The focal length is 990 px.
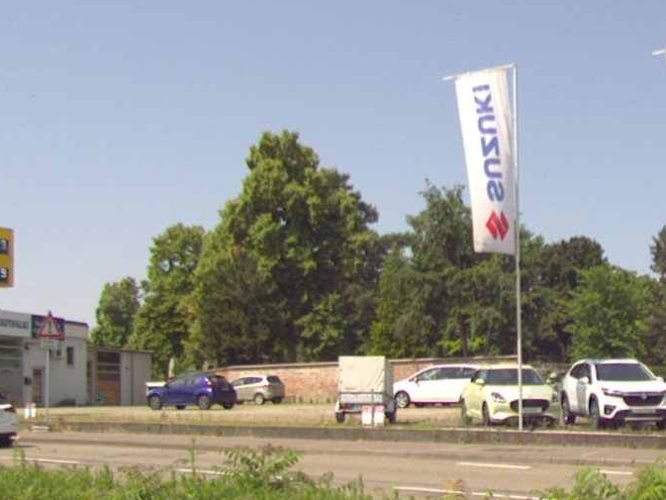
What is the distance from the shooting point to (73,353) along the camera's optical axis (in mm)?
56205

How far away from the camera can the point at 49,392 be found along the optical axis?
54.3 metres

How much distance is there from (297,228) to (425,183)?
69.1 feet

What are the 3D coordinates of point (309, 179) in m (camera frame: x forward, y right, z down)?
(68.56, -1.37, -4.52)

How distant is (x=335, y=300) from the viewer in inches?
2770

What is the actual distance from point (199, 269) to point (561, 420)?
62.7 m

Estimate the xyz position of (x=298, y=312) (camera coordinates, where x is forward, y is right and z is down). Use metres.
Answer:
(68.11, -2.17, 4.16)

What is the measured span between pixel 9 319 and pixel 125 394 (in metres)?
20.8

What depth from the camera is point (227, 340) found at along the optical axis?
61.5 metres

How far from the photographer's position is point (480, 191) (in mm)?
21069

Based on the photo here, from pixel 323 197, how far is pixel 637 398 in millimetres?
50592

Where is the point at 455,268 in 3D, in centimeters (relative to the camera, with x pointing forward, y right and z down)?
(5002, 631, 91)

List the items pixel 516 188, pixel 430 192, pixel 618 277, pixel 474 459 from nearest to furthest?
pixel 474 459
pixel 516 188
pixel 430 192
pixel 618 277

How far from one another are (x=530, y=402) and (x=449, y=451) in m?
2.49

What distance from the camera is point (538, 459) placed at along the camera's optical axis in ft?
57.8

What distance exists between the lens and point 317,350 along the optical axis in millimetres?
67240

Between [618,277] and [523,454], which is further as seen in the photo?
[618,277]

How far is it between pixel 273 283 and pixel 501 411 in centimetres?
4896

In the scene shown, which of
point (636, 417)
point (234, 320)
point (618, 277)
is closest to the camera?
point (636, 417)

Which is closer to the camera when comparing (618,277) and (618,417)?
(618,417)

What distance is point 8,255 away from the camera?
125 ft

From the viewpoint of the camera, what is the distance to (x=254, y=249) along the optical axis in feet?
225

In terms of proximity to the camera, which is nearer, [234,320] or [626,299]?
[234,320]
